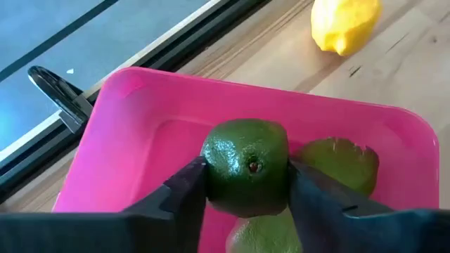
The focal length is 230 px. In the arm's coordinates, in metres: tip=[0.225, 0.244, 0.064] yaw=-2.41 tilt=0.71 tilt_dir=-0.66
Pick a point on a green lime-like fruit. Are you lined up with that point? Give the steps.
Green lime-like fruit: pixel (245, 165)
Going straight down, the gripper lands at: (247, 168)
Error right in the image ≈ 0.000 m
Error up in the image ≈ -0.003 m
Image right, in the arm's axes = (cos(yaw), sin(yaw)) = (cos(-2.41), sin(-2.41)) = (-0.744, -0.668)
Image up, in the arm's axes = (-sin(yaw), cos(yaw)) = (0.668, -0.744)
Move = error right × image right + error up × image up = 0.000 × (-0.744, -0.668) + (-0.003) × (0.668, -0.744) = (-0.002, 0.002) m
New position = tip + move = (0.225, 0.244) + (-0.002, 0.002) = (0.223, 0.246) m
Distance to move = √((-0.002)² + 0.002²) = 0.003 m
Lined up (within 0.02 m)? 0.003 < 0.02, so yes
